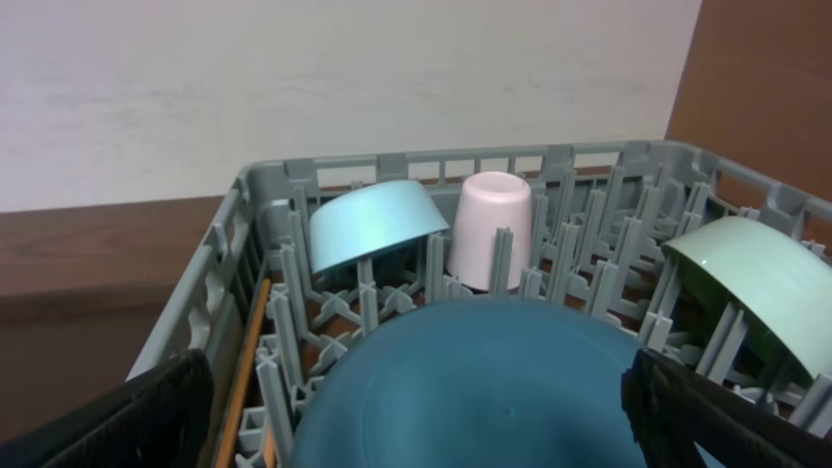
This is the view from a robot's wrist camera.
Question: The small light-blue bowl near x=385, y=213, left or right of the fingertips, and how much?
Answer: From here, 2.1 cm left.

Question: How far does the hand have to reach forward to get level with the small light-blue bowl near x=385, y=213?
Answer: Approx. 21.1 cm.

